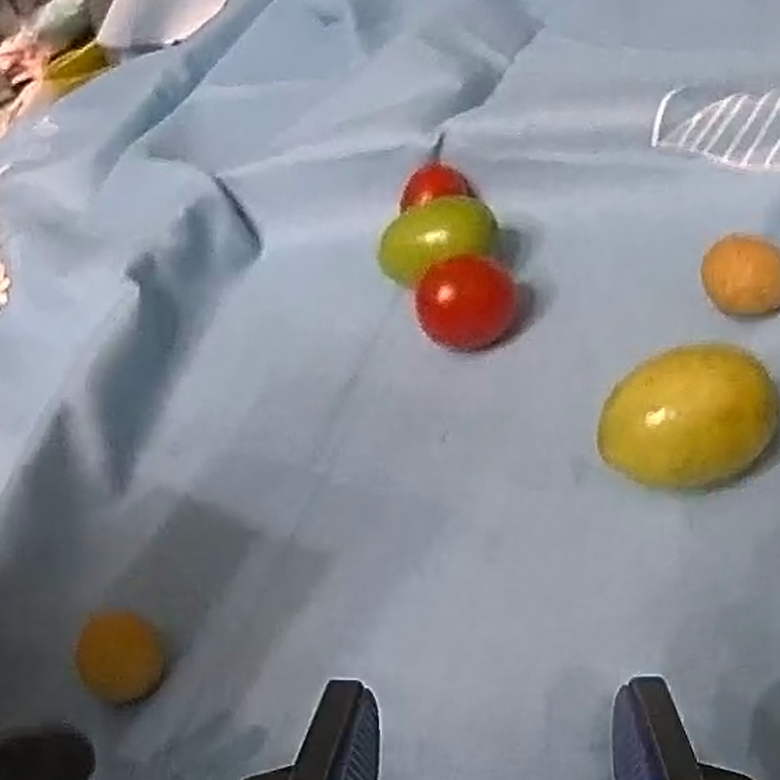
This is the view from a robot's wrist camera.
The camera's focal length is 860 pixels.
- Looking at the red tomato at x=464, y=297, how wide is it (centimetres)? A rough figure will do. Spell it out.
- Three centimetres.
- how far between the red tomato at x=464, y=297 and the green fruit at x=687, y=417
Use centimetres. A rough figure will do. Spell it out.
- Nine centimetres.
